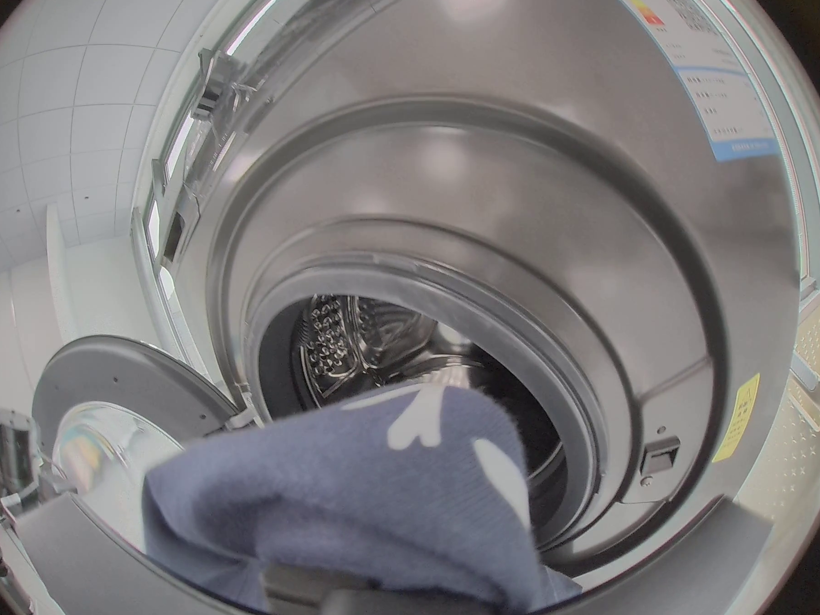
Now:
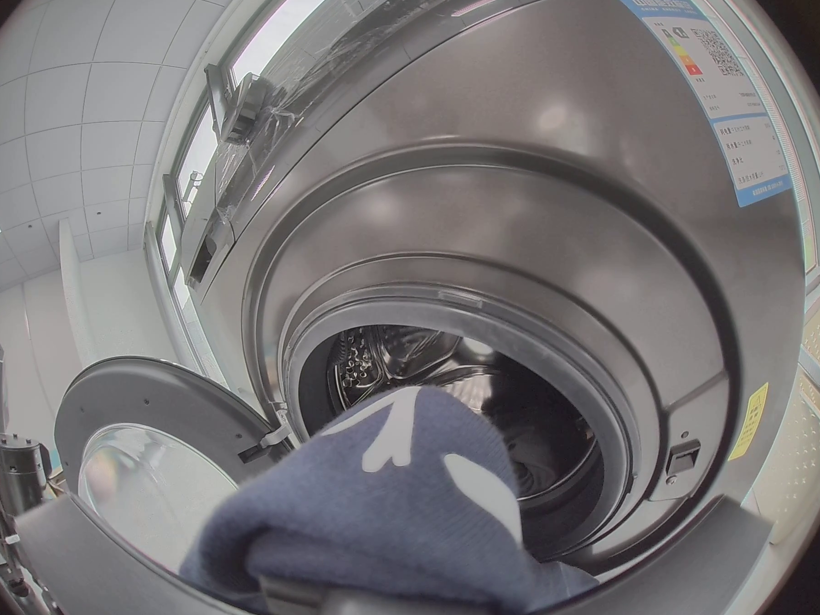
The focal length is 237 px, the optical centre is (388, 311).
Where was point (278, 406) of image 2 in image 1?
[244, 389]
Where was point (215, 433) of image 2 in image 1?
[181, 413]
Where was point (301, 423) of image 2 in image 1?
[264, 406]
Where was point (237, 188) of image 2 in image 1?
[205, 165]
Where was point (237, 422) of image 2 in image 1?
[202, 403]
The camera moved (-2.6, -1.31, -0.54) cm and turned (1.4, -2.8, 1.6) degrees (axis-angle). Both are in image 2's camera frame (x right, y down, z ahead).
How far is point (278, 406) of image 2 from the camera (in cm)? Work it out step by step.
Same point in image 1: (244, 389)
Lens distortion: too large to triangulate
Depth ≈ 28.5 cm
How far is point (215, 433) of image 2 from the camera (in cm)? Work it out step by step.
Same point in image 1: (181, 413)
Lens distortion: too large to triangulate
Depth ≈ 23.4 cm
